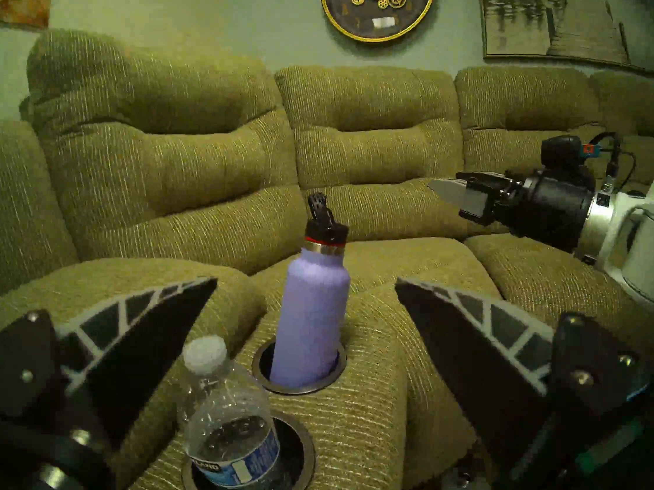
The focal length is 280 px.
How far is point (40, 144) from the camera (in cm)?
51.9
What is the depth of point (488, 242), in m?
0.857
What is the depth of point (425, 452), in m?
0.416
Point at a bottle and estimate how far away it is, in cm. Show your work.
Position in the image: (317, 287)
Endpoints: (299, 387), (330, 209)
Apparent span = sqrt((330 - 299)**2 + (387 - 209)**2) = 181 px
Actual span ~ 19.1 cm
Depth = focal length * actual span / apparent span = 280 * 19.1 / 181 = 29.5 cm
